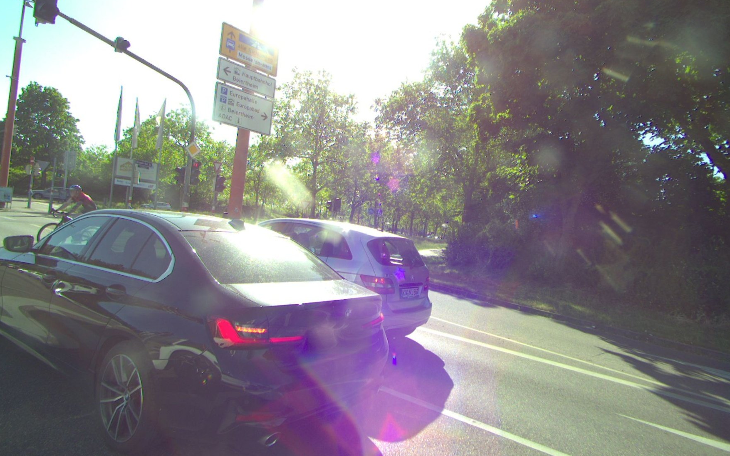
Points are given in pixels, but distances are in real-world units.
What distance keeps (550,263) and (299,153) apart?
2399cm

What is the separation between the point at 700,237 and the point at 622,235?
2.16 meters

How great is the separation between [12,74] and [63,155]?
3401 cm

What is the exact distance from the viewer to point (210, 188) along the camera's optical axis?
7331 cm

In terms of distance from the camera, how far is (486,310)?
10414 mm

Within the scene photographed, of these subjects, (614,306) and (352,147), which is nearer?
(614,306)

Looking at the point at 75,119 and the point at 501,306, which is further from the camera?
the point at 75,119

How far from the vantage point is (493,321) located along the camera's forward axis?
28.9 feet

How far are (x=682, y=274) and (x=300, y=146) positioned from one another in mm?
27679

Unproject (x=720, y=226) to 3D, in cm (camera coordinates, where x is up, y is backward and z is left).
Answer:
(4, -1309, -1170)

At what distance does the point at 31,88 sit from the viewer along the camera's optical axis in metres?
55.7

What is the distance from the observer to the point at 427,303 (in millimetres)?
5979

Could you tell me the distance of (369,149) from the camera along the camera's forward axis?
34.0 meters

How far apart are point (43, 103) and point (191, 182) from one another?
190 feet

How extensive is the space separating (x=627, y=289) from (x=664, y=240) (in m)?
2.07

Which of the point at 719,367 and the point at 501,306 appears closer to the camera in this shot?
the point at 719,367

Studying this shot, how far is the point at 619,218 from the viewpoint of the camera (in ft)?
52.9

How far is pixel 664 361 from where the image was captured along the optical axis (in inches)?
280

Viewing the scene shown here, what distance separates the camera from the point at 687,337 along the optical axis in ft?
28.7

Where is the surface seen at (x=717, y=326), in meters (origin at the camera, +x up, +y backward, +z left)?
(-2.37, -9.92, -8.84)

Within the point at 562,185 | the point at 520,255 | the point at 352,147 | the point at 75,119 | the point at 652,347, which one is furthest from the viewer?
the point at 75,119

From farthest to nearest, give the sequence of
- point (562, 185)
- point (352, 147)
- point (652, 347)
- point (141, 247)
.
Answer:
point (352, 147)
point (562, 185)
point (652, 347)
point (141, 247)

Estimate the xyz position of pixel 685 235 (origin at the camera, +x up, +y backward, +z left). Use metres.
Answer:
(-0.22, -12.69, -10.21)
